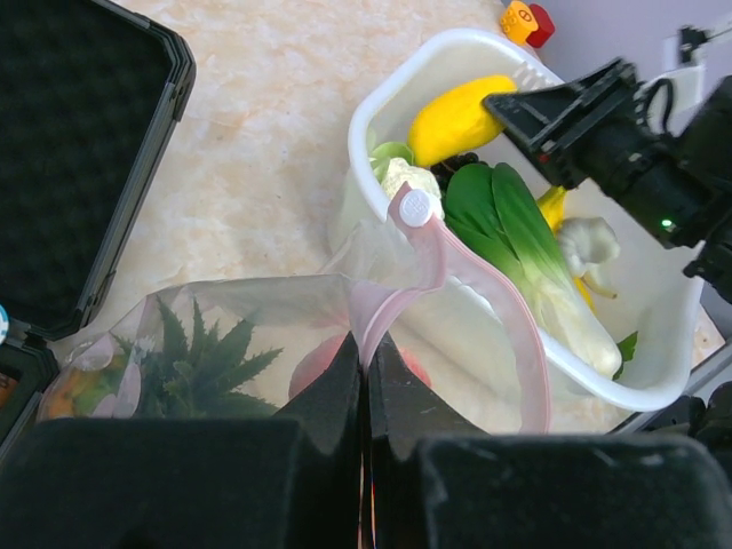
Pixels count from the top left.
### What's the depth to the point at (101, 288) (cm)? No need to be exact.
33

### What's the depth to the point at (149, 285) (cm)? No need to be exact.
41

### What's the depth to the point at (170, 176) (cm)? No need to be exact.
46

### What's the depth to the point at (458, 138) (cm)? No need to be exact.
50

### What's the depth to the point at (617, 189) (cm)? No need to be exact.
40

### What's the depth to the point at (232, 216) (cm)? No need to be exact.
47

